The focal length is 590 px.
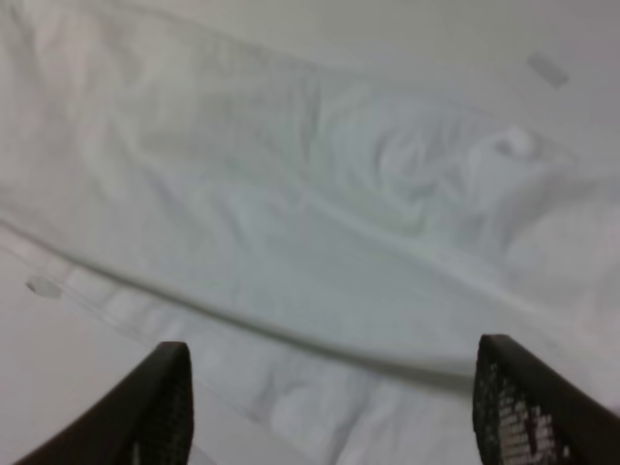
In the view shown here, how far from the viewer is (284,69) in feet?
1.52

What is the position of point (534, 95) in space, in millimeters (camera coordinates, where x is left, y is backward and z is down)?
(-157, -421, -97)

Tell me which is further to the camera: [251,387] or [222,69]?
[222,69]

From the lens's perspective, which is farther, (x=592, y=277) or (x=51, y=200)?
(x=51, y=200)

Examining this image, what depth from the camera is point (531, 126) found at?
1.355 ft

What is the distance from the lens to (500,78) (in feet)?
1.41

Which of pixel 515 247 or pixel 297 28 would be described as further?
pixel 297 28

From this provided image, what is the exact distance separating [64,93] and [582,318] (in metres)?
0.43

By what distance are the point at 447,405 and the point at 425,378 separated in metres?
0.02

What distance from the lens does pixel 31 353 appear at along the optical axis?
1.415 feet

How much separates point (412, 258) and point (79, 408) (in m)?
0.25

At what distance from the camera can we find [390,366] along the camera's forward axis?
14.74 inches

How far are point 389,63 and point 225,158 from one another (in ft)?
0.48

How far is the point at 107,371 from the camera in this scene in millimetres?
412

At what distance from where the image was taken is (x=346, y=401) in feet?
1.20

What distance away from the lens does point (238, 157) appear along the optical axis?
43.9 cm

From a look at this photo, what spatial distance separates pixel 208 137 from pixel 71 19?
197 mm

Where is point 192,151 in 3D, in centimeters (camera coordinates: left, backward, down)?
(9.0, -44.7, -6.2)

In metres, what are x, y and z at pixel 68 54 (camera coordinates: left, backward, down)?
(0.208, -0.509, -0.153)

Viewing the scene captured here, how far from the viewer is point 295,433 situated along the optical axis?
364 mm

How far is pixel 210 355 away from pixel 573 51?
0.33m
